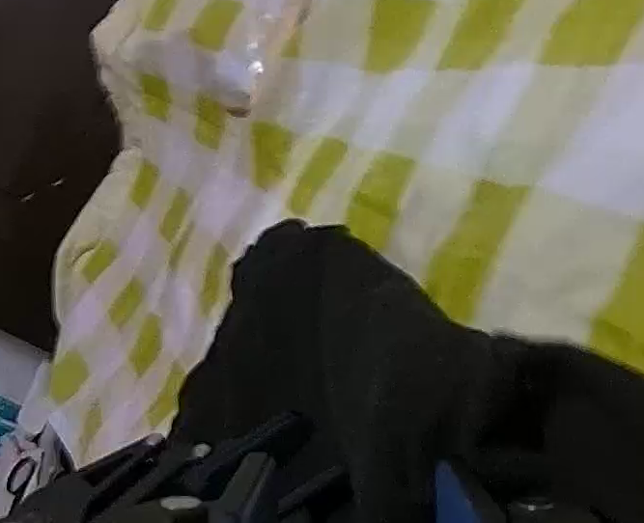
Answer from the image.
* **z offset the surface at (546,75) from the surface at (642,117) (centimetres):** 5.7
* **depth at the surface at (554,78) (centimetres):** 22.7
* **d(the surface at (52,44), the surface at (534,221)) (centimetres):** 92.9
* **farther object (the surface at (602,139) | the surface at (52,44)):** surface at (52,44)
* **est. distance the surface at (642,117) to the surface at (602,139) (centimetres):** 1.5
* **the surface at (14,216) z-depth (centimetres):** 99.9
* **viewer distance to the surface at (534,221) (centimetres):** 20.2
